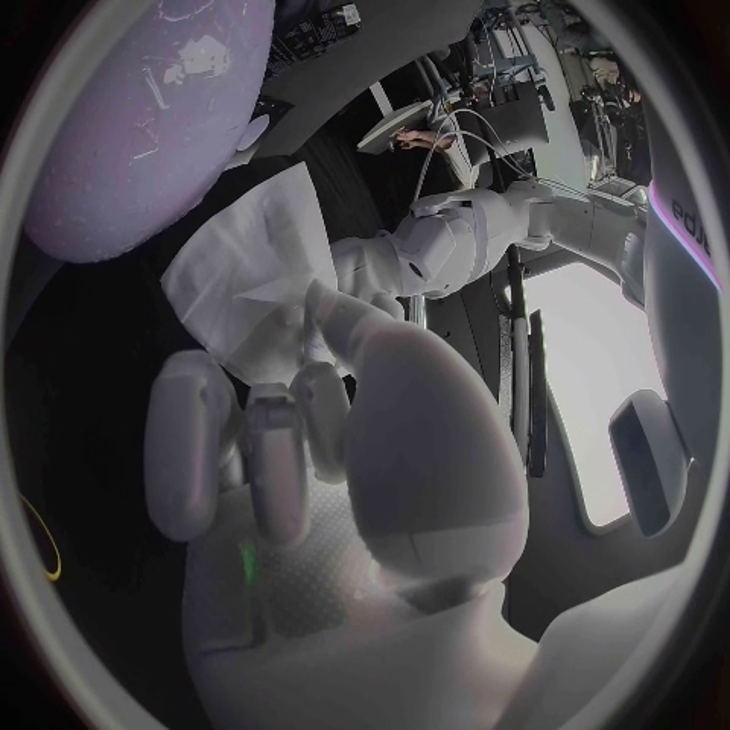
Query: How far off is point (470, 333) from whoever took this picture? Tell me briefly.
Result: From the viewpoint of this photo, point (470, 333) is 79.4 inches away.
Query: Say which is nearer to the lens: point (520, 333) or point (530, 434). Tell me briefly.
Result: Weighing point (520, 333) against point (530, 434) for camera distance, the nearer is point (530, 434).
Query: Compute the norm of the vector from point (531, 359) to point (520, 333). Tell me briefly.
Result: As the crow flies, point (531, 359) to point (520, 333) is 2.7 inches.
Query: I'd like the distance from the camera to point (323, 183). Tell me briefly.
Result: The camera is separated from point (323, 183) by 50.6 inches.
Query: is the camera less than 42 inches away from point (531, 359)
Yes or no?
Result: Yes
Query: Need depth of point (537, 376) from the camera. Tell me briefly.
Result: The distance between the lens and point (537, 376) is 16.1 inches.
Query: please estimate depth for point (528, 415)
Tell me briefly.
Result: The z-distance from the camera to point (528, 415) is 16.2 inches.
Query: What's the spatial distance between point (537, 376) and point (323, 183)? Tell me briefly.
Result: As the crow flies, point (537, 376) to point (323, 183) is 62.6 inches.
